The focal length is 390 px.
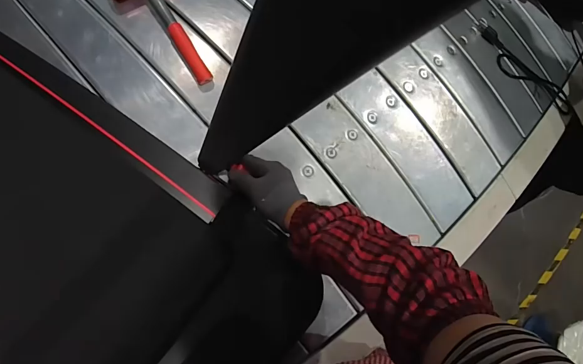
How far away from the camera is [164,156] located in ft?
1.635

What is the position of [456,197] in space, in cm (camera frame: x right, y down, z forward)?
(29.5, 1.8, 64.2)

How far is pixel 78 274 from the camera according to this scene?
46.0 cm

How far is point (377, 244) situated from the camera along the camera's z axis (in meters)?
0.413

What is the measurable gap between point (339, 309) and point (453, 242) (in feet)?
0.775

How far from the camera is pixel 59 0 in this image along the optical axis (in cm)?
61.2

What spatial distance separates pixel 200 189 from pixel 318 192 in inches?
7.72

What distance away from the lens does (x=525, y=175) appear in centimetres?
67.4

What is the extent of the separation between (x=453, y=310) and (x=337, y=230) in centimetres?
17.0

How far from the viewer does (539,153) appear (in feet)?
2.254

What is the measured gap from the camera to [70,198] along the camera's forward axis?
0.478m

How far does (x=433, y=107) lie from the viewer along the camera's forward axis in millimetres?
656

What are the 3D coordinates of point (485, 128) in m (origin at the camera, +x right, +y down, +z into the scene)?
(0.377, -0.113, 0.672)

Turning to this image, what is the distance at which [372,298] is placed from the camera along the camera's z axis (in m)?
0.393

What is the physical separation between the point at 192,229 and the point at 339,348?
304mm

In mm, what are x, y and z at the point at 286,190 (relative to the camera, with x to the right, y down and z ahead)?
(-7, 12, 507)
